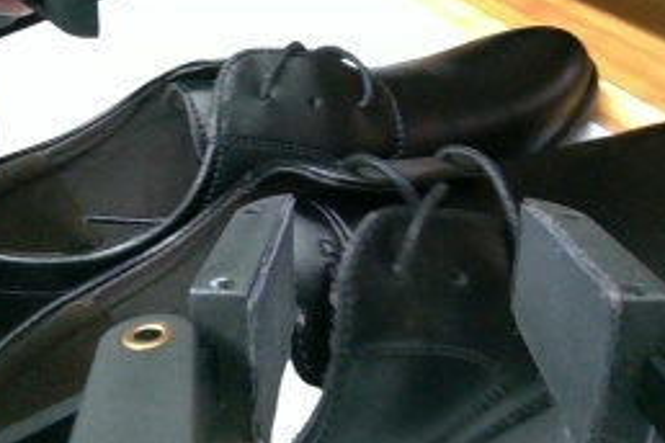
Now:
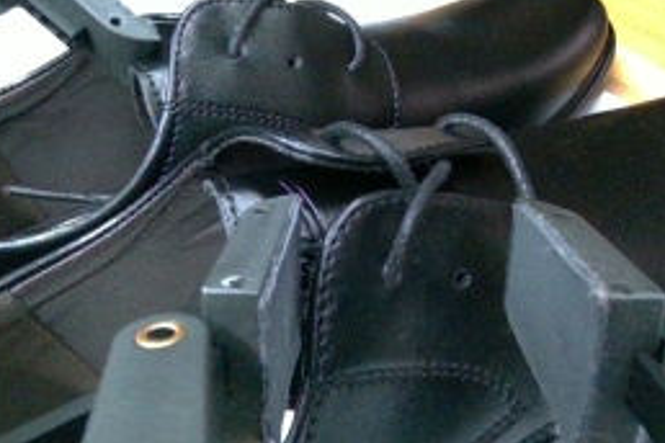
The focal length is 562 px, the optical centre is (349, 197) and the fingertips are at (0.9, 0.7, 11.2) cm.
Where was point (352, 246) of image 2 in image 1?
[371, 249]
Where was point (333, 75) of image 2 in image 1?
[347, 112]
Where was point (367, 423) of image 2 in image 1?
[381, 390]
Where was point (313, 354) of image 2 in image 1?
[338, 333]
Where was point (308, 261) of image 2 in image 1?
[335, 260]
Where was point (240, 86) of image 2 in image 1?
[271, 122]
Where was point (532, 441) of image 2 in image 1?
[519, 414]
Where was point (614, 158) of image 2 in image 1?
[593, 178]
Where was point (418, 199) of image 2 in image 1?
[422, 212]
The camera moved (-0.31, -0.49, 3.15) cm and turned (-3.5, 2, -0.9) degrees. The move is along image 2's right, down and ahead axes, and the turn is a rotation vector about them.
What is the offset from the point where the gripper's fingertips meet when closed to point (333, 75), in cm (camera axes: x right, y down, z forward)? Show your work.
Match in image 1: (347, 112)
Lens distortion: small
With the camera's turn undone = (347, 112) rotated by (3.5, -2, 0.9) degrees = (329, 76)
Shift in x = 329 − 333 = -4 px, too small to triangulate
Depth ≈ 16.2 cm
Right of the camera = (x − centre x) × depth / focal length = (333 − 349) × 16.2 / 562 = -0.5 cm
Down from the camera = (y − centre y) × depth / focal length = (75 − 197) × 16.2 / 562 = -3.5 cm
Offset = (right, down, depth) − fingertips = (-0.5, -3.5, 16.2) − (0.9, 0.7, 11.2) = (-1.4, -4.2, 5.0) cm
Would the fingertips close on that exact spot? no
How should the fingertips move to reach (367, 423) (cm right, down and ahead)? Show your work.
Match in image 1: (381, 390)
Lens distortion: small
With the camera's turn undone = (381, 390) rotated by (3.5, -2, 0.9) degrees = (358, 352)
Shift in y = 352 − 423 = -71 px
Pixels from centre = 352 − 197 = 155 px
Depth = (focal length × move down − pixels from centre × move ahead) / shift = (562 × (-0.49) − 155 × 3.15) / (-71) = (-275.38 − 488.25) / (-71) = -763.63 / (-71) = 10.8 cm
Right of the camera = (x − centre x) × depth / focal length = (367 − 349) × 10.8 / 562 = 0.3 cm
Down from the camera = (y − centre y) × depth / focal length = (423 − 197) × 10.8 / 562 = 4.3 cm
Offset = (right, down, depth) − fingertips = (0.3, 4.3, 10.8) − (0.9, 0.7, 11.2) = (-0.6, 3.6, -0.4) cm
Would the fingertips close on that exact spot? no
